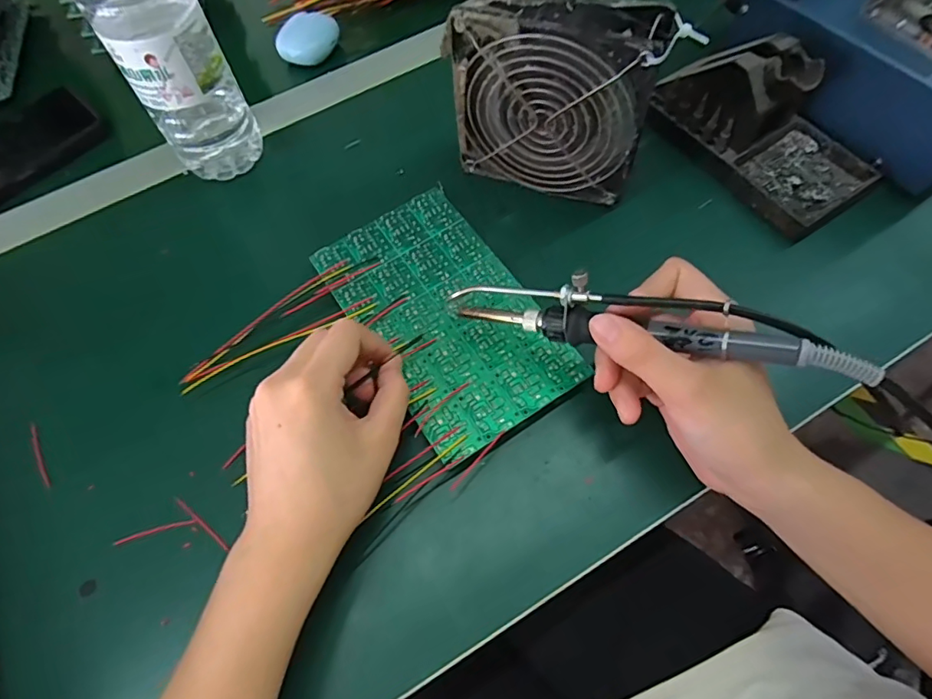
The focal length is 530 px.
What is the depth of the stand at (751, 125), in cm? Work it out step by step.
Edges: (696, 61), (861, 197)
Actual size ≈ 14.6 cm
Size in the image = sqrt((861 - 696)^2 + (197 - 61)^2) = 214 px
Distance = focal length * actual size / size in the image = 530 * 14.6 / 214 = 36.2 cm
